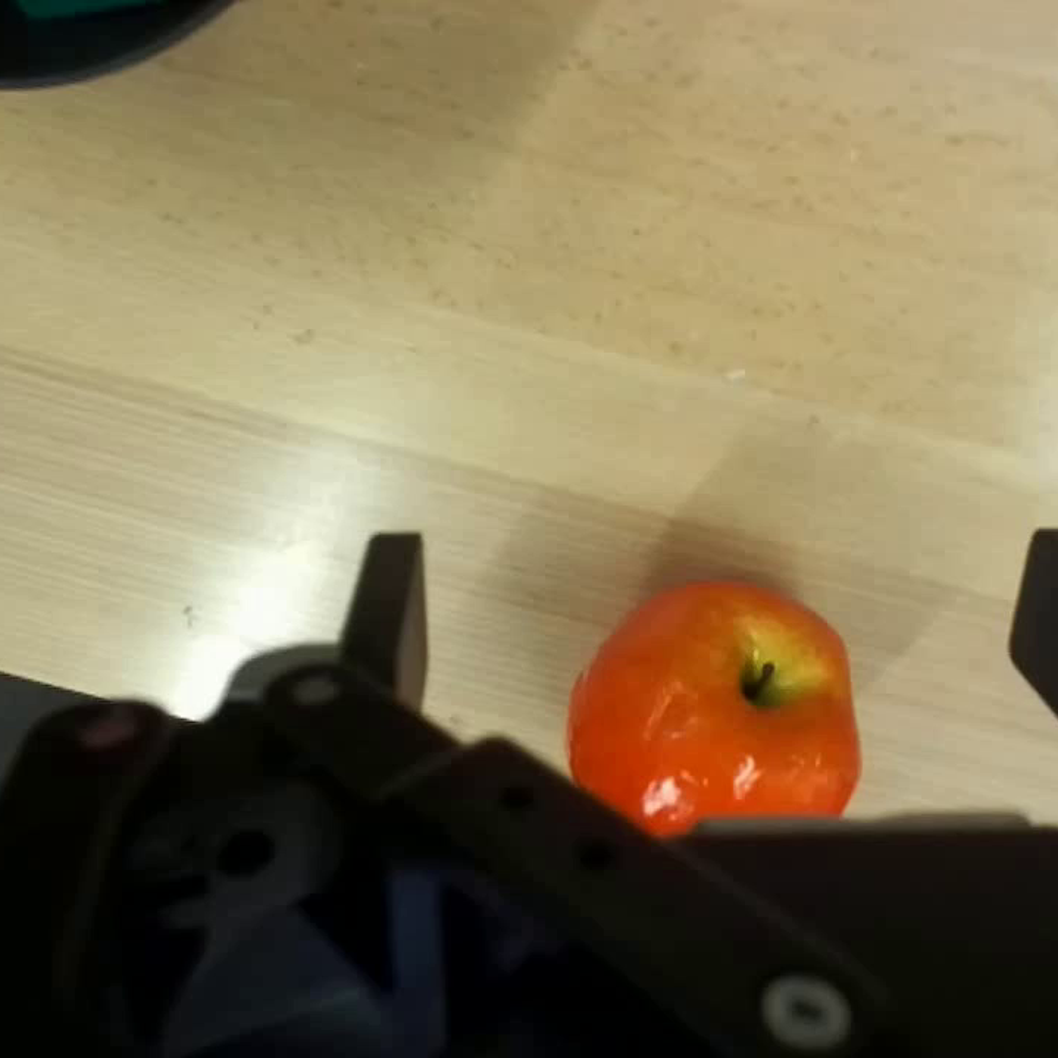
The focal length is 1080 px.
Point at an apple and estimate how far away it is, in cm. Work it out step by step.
Pixel: (713, 707)
Endpoints: (568, 722), (851, 689)
Apparent size = sqrt((851 - 568)^2 + (722 - 689)^2) = 285 px
Actual size ≈ 7.3 cm
Depth = focal length * actual size / apparent size = 1080 * 7.3 / 285 = 27.7 cm
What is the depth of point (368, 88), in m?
0.26
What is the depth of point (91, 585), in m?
0.35
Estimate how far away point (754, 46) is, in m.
0.25
